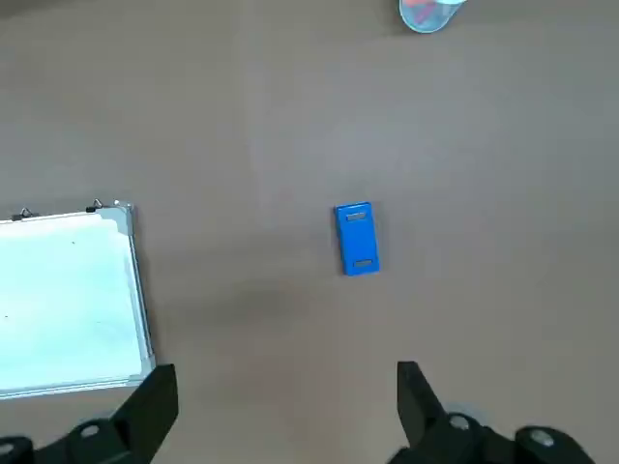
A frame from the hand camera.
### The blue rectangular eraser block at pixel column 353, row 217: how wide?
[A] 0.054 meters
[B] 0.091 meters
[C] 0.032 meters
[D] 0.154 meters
A

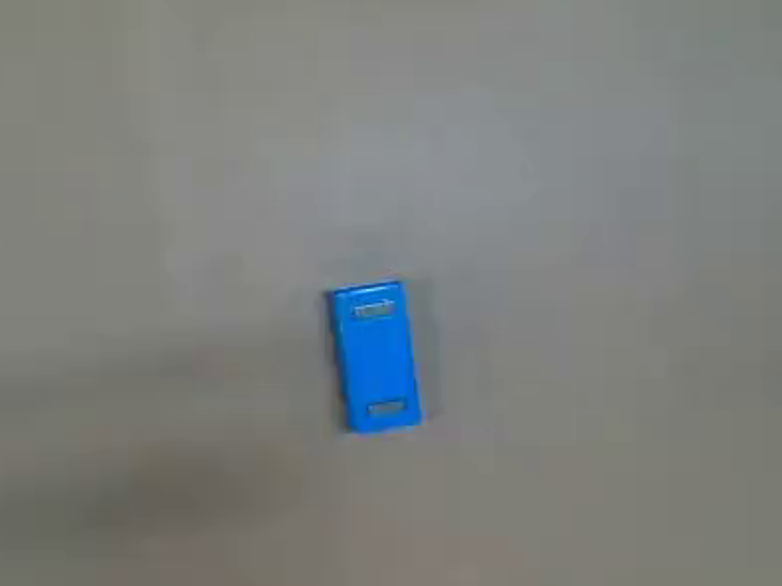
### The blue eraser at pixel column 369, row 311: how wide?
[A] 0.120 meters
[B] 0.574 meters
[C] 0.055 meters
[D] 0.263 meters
C

